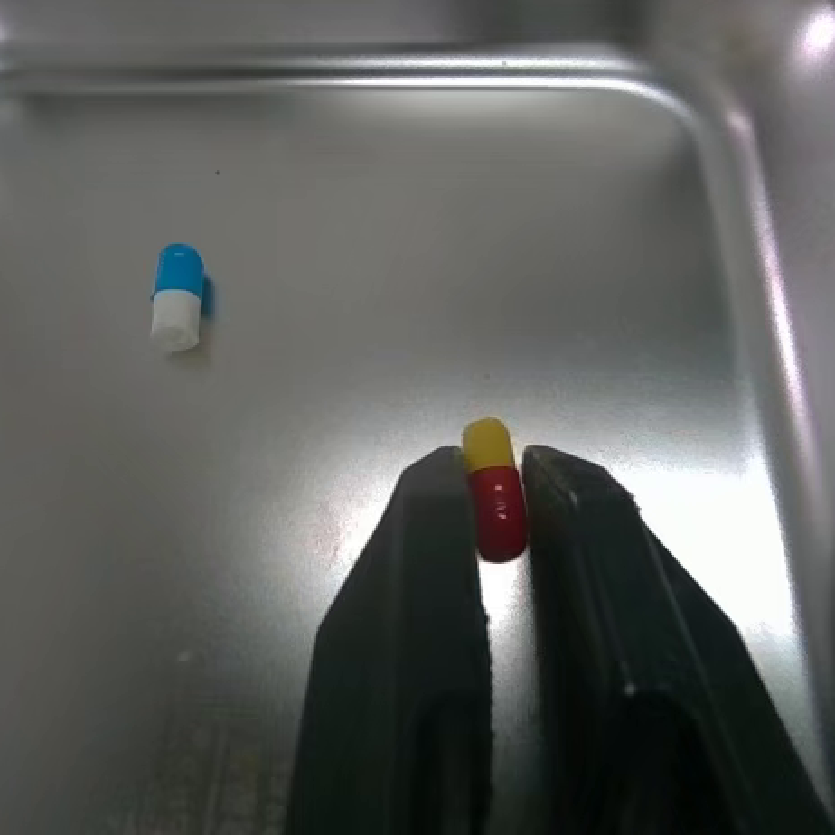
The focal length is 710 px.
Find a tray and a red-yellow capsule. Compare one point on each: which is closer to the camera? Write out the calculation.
Tray: pixel (398, 167), depth ≈ 13.6 cm
Red-yellow capsule: pixel (496, 492), depth ≈ 9.5 cm
Compare the depths: 9.5 < 13.6
Answer: red-yellow capsule
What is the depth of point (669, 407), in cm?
11.0
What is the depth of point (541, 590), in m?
0.093
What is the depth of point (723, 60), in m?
0.133
